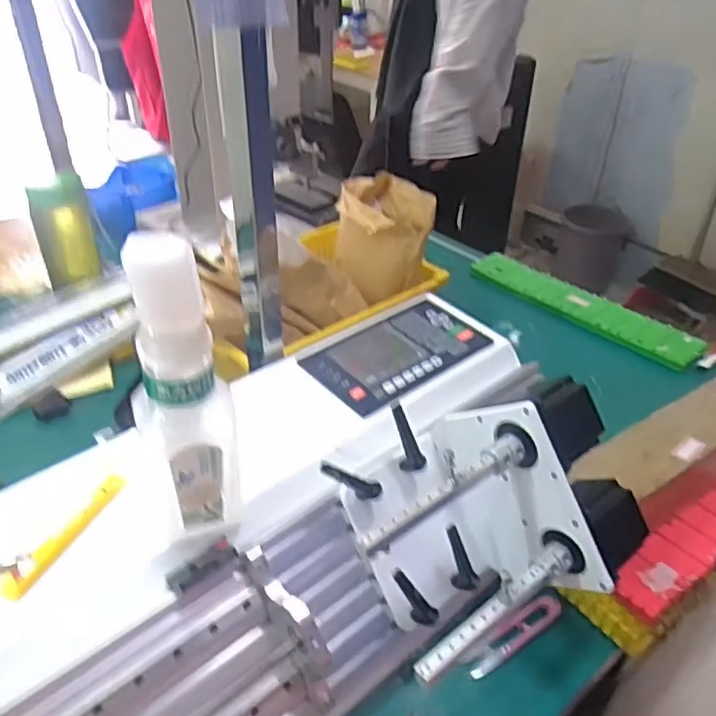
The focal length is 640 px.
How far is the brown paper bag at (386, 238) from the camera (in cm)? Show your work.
Endpoints: (384, 172), (384, 300)
Real size ≈ 16.2 cm
Size in the image = 300 - 172 = 128 px
Depth = focal length × real size / size in the image = 640 × 16.2 / 128 = 81.0 cm
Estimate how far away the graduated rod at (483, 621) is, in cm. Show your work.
Endpoints: (416, 677), (568, 549)
Real size ≈ 12.6 cm
Size in the image = √((568 - 416)² + (677 - 549)²) = 199 px
Depth = focal length × real size / size in the image = 640 × 12.6 / 199 = 40.5 cm
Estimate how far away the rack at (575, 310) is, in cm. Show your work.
Endpoints: (478, 259), (698, 360)
Real size ≈ 34.8 cm
Size in the image = √((698 - 478)² + (360 - 259)²) = 242 px
Depth = focal length × real size / size in the image = 640 × 34.8 / 242 = 92.0 cm
